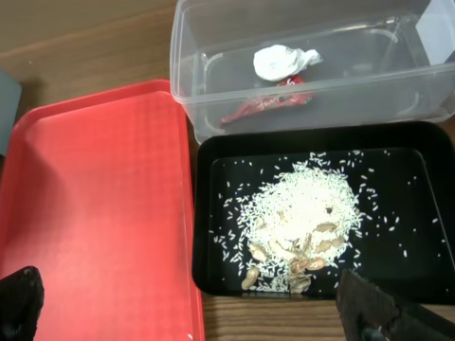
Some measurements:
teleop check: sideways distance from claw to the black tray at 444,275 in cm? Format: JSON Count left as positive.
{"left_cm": -24.7}
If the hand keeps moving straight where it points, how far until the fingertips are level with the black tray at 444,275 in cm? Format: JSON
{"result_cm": 15.8}
